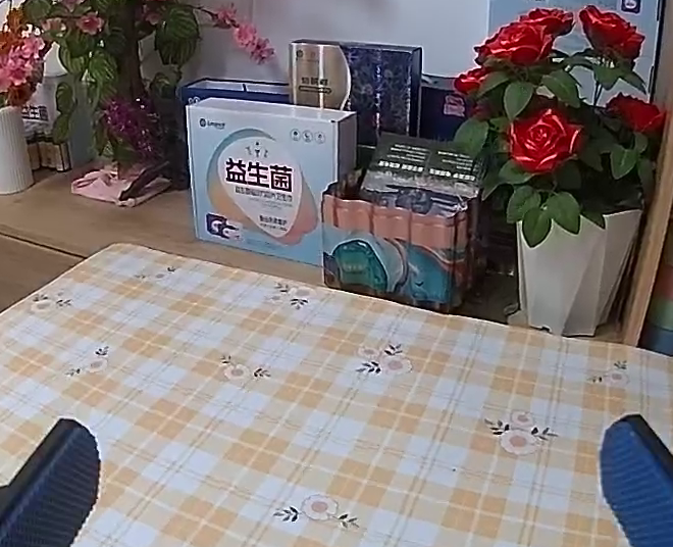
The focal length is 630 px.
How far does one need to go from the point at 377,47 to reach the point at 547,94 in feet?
1.158

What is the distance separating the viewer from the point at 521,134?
0.657m

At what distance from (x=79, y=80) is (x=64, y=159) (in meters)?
0.260

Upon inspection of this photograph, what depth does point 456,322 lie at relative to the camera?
2.593 ft

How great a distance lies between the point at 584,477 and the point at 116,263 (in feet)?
2.361

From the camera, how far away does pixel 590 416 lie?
24.50 inches

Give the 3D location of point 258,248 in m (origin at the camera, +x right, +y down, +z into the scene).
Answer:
(-0.128, -0.041, 1.027)

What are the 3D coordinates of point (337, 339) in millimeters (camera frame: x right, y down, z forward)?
(1, 79, 760)

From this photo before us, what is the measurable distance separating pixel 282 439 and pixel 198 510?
12.0cm

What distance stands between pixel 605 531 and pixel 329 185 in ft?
1.941

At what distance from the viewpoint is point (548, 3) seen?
0.863 metres

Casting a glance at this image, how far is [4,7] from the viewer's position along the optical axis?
1.036 metres

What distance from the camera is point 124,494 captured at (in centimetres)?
52.0

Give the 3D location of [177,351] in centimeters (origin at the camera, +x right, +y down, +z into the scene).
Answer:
(-18.8, 9.3, 72.7)

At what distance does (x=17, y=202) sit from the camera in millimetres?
1266

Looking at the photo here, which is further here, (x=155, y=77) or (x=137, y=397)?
(x=155, y=77)

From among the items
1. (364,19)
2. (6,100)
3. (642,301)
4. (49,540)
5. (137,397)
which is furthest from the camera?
(6,100)

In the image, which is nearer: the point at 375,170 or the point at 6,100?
the point at 375,170

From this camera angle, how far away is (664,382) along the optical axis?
2.195 ft

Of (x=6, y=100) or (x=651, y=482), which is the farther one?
(x=6, y=100)

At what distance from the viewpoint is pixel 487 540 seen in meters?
0.483

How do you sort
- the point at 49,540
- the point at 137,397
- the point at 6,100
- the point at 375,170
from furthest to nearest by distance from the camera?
the point at 6,100
the point at 375,170
the point at 137,397
the point at 49,540

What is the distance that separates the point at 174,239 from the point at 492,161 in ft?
1.894
